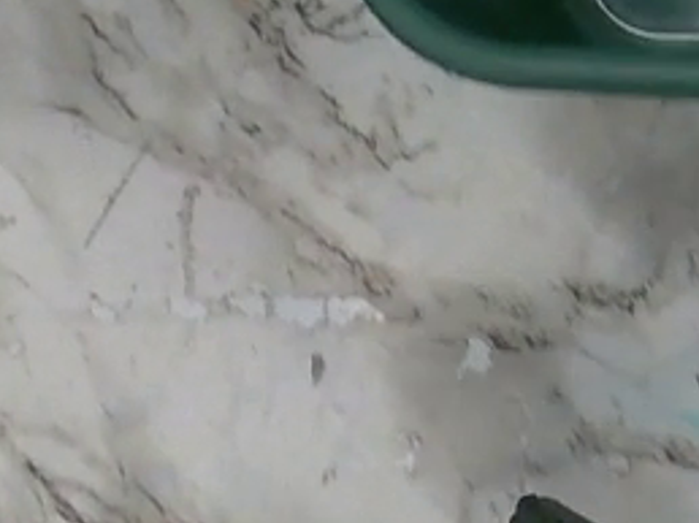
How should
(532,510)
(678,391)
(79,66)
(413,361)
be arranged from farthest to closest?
1. (79,66)
2. (413,361)
3. (678,391)
4. (532,510)

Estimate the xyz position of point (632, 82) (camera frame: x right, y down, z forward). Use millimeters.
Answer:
(33, -20, 131)

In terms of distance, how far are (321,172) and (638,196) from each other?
67mm

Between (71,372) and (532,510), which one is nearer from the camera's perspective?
(532,510)

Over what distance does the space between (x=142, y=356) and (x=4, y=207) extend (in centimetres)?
5.6

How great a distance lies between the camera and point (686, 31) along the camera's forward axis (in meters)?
0.209

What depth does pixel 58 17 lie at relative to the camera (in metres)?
0.264

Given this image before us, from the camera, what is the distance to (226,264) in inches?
9.78

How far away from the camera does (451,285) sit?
22.8cm

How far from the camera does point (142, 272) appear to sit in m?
0.257

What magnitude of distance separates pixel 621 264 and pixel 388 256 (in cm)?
4.8

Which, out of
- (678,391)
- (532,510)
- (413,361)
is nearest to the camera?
(532,510)

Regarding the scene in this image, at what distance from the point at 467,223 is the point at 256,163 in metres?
0.051

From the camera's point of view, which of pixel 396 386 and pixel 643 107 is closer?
pixel 643 107

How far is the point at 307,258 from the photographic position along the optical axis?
24.0 centimetres

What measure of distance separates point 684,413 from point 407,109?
8.3cm

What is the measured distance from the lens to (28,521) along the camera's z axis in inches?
10.80

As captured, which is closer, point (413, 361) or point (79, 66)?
point (413, 361)

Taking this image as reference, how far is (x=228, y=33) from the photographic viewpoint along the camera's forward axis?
0.246 meters

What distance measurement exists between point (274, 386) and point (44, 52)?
0.102 m

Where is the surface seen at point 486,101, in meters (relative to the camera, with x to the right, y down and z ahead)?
(0.027, -0.032, 0.224)

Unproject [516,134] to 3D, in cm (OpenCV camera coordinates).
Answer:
(3.3, -2.5, 22.2)

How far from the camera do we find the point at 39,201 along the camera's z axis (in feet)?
0.881
